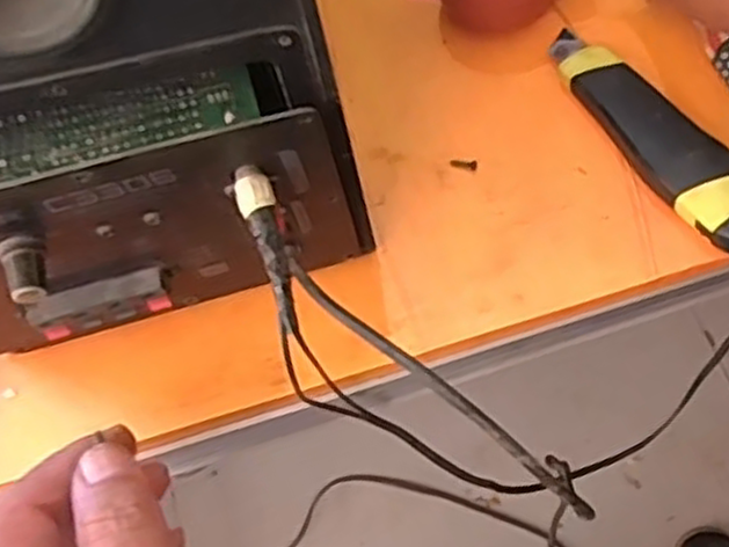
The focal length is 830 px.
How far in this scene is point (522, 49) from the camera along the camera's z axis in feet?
1.43

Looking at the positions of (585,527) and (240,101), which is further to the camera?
(585,527)

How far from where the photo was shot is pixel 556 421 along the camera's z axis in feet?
2.75

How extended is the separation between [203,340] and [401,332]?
0.09 meters

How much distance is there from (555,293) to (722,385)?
0.57 meters

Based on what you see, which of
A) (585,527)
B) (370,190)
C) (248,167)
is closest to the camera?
(248,167)

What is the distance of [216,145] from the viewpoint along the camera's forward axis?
0.28 meters

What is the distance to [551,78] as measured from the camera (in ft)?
1.38

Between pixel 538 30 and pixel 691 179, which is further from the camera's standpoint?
pixel 538 30

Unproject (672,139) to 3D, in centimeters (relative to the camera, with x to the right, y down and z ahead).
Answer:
(14.3, -6.3, 37.1)

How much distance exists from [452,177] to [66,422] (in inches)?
7.76

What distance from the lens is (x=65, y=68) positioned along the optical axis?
262 millimetres

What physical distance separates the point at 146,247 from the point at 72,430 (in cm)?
9.3

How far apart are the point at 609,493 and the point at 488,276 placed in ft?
1.75

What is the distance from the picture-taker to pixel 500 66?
1.417 ft

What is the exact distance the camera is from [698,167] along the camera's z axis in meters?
0.36

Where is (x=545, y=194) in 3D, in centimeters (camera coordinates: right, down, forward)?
(8.6, -3.8, 38.8)

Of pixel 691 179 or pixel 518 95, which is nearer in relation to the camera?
pixel 691 179

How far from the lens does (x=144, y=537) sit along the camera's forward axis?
0.26 m

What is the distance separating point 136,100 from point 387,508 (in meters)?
0.64

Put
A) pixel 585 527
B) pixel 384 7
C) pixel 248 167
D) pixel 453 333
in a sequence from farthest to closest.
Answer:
pixel 585 527 → pixel 384 7 → pixel 453 333 → pixel 248 167

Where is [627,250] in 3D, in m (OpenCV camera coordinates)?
(0.119, -0.010, 0.363)

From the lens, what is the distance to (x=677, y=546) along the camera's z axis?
2.499 feet
